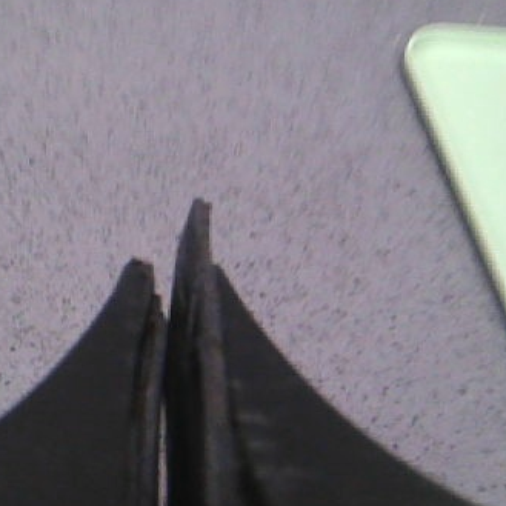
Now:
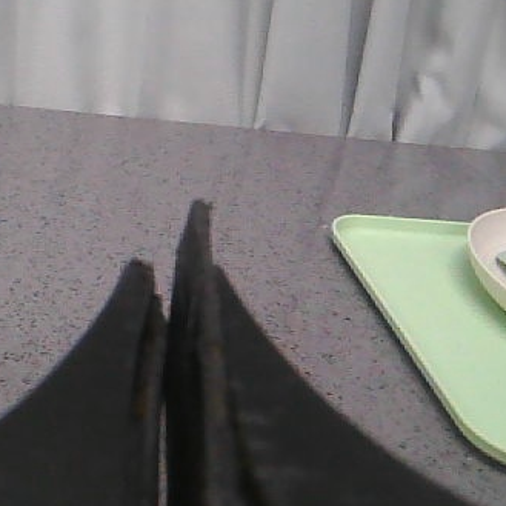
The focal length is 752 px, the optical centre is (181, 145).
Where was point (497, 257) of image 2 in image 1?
out of view
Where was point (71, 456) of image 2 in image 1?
on the gripper
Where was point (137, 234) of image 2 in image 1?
[161, 60]
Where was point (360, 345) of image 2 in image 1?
[424, 235]
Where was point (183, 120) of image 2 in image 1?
out of view
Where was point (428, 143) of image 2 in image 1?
out of view
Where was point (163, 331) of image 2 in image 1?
on the gripper
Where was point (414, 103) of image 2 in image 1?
out of view
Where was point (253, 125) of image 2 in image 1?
out of view
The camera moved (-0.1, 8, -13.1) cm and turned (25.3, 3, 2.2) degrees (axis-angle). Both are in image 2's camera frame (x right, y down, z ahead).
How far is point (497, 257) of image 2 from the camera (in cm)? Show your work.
Match in image 1: out of view, so can't triangulate
Depth by eye ≈ 57.8 cm
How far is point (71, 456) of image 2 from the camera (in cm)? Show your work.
Match in image 1: it moves with the camera, so can't triangulate
Depth by eye ≈ 6.6 cm
